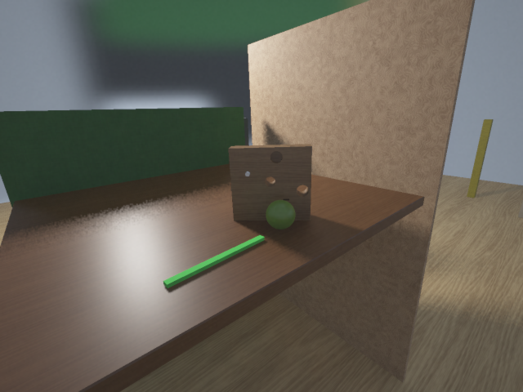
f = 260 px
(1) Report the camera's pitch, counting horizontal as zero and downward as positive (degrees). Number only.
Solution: 18
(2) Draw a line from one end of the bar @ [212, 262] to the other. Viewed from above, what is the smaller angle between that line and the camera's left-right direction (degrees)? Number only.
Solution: 44
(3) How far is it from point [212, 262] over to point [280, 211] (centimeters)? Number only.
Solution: 18.2
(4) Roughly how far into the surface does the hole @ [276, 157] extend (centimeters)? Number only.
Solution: 1.2
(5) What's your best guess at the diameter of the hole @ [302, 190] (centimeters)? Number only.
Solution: 2.9
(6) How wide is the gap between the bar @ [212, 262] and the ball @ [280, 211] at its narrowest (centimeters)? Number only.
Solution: 3.8
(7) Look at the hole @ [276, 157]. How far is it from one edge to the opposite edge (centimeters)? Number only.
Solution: 2.8
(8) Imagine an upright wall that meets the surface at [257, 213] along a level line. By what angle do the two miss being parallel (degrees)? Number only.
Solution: 0
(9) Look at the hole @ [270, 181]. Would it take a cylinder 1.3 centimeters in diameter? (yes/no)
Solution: yes
